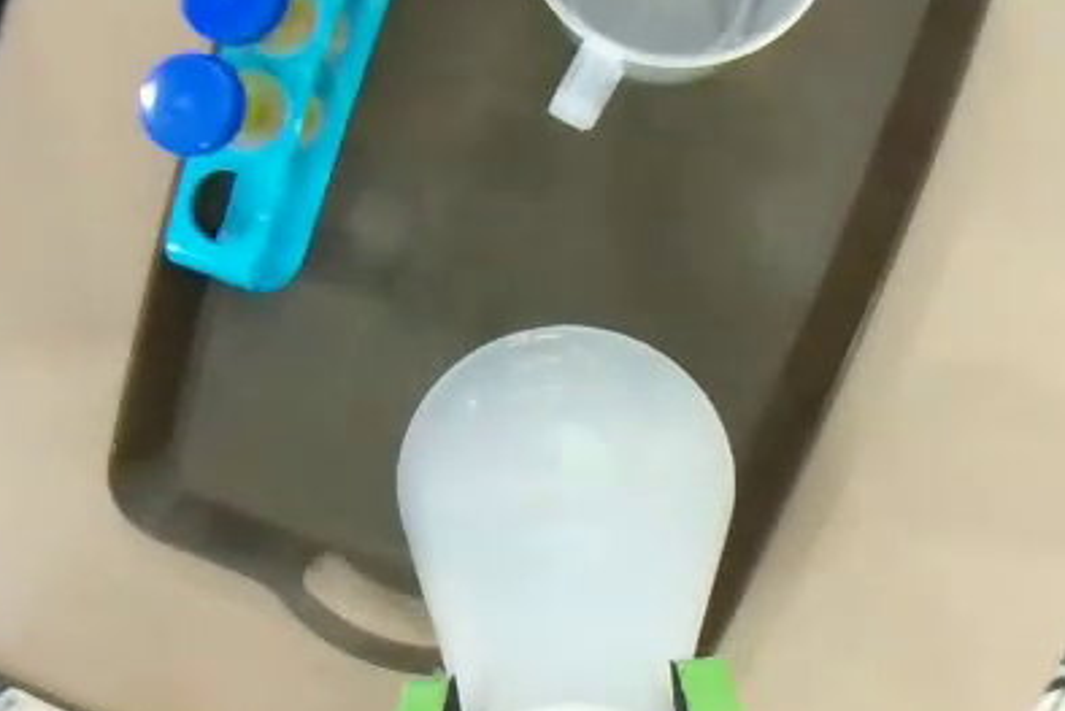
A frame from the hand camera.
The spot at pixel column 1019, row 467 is 0 centimeters above the table.
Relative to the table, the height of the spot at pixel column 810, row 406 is 2 centimeters.
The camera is 41 centimeters above the table.
